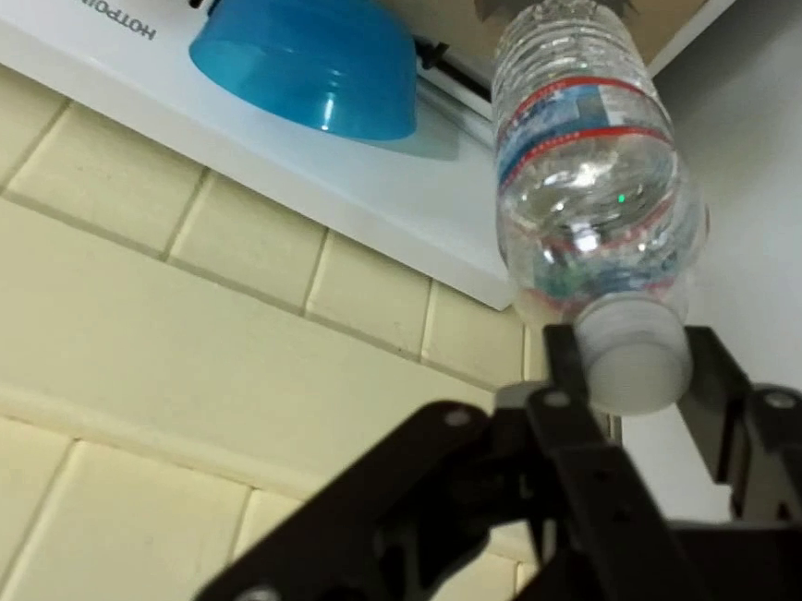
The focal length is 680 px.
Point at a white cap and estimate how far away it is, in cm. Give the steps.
Pixel: (630, 334)
Edges: (621, 294), (648, 412)
Span in the image = √((648 − 621)² + (412 − 294)²) = 121 px
Real span ≈ 3.0 cm
Distance = focal length × real span ÷ span in the image = 680 × 3.0 ÷ 121 = 16.9 cm
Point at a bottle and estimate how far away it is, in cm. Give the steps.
Pixel: (601, 212)
Edges: (497, 208), (702, 201)
Span in the image = √((702 − 497)² + (208 − 201)²) = 205 px
Real span ≈ 6.1 cm
Distance = focal length × real span ÷ span in the image = 680 × 6.1 ÷ 205 = 20.2 cm
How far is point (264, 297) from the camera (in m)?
0.41
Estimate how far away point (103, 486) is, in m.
0.32
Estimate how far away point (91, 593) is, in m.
0.30
